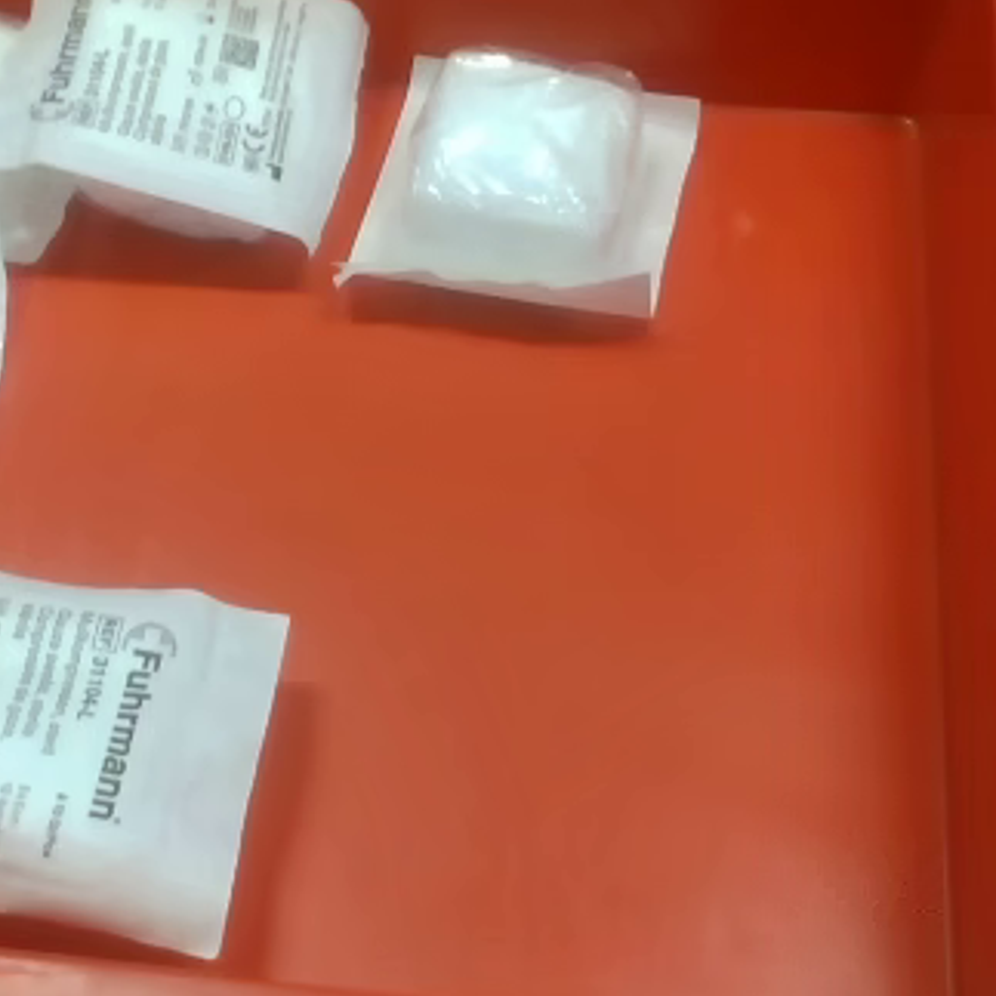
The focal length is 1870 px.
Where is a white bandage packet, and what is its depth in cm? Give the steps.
Pixel: (531, 180)
Opposite edges: (386, 160), (677, 212)
Apparent size = √((677 - 386)² + (212 - 160)²) = 296 px
Physical size ≈ 7.0 cm
Distance from the camera = focal length × physical size / apparent size = 1870 × 7.0 / 296 = 44.2 cm
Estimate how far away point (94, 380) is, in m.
0.426
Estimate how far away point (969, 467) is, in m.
0.377
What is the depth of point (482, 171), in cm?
42.2
